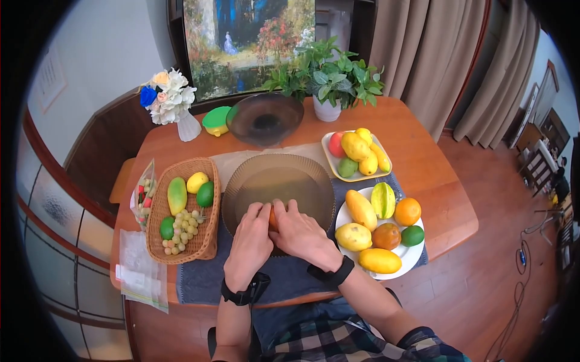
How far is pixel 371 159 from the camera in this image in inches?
19.39

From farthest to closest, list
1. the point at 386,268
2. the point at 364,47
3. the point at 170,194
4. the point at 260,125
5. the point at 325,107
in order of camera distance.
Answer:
the point at 364,47
the point at 325,107
the point at 260,125
the point at 170,194
the point at 386,268

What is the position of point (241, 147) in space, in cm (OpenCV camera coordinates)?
(-21.0, -10.7, 61.2)

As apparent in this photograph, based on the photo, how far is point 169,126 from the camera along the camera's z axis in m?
0.658

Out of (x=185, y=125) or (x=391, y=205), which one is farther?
(x=185, y=125)

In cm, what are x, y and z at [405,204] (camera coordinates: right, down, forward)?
(26.1, 6.6, 41.8)

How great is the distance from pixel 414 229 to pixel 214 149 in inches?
26.76

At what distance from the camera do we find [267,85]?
0.586 meters

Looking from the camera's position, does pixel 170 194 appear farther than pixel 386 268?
Yes

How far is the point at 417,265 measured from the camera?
15.17 inches

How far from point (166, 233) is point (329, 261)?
0.404 m

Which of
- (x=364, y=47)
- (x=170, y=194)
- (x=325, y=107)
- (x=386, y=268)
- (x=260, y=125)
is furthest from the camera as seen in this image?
(x=364, y=47)

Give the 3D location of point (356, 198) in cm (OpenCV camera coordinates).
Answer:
(12.6, 4.5, 42.0)

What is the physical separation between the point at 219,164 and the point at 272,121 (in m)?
0.221

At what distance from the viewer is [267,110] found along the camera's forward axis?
609mm

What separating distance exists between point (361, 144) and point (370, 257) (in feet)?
0.912

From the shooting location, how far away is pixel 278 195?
459mm

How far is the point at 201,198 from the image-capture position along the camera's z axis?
43.3 centimetres

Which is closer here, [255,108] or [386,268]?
[386,268]

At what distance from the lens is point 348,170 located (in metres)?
0.497

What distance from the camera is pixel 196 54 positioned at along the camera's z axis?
597 mm

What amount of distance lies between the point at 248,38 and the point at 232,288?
2.830 feet

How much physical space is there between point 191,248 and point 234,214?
157mm
